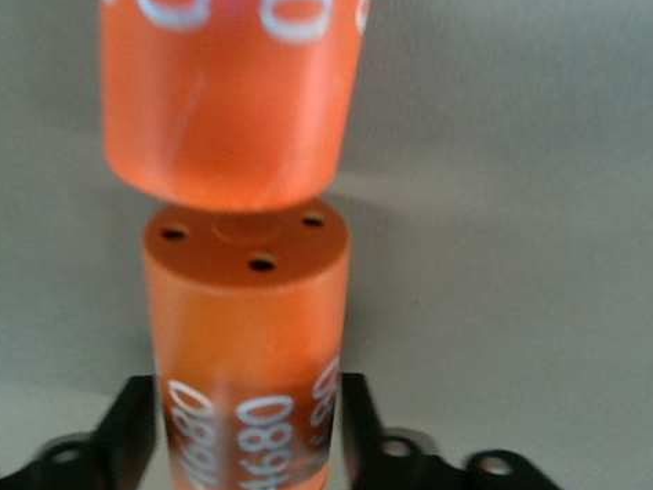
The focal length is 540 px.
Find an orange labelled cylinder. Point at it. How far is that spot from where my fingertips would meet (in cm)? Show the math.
Where the fingertips would meet: pixel (248, 401), depth ≈ 16.4 cm
Orange labelled cylinder: pixel (246, 318), depth ≈ 10.4 cm
Forward = object depth - fingertip depth = 10.4 - 16.4 = -6.0 cm
Right of the fingertips ≈ 0.3 cm
Down from the fingertips ≈ -3.9 cm
Distance = sqrt(forward^2 + right^2 + down^2) = sqrt((-6.0)^2 + 0.3^2 + (-3.9)^2) = 7.2 cm
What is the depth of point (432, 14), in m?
0.12
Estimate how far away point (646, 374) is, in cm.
17.1
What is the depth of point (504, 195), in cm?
13.9
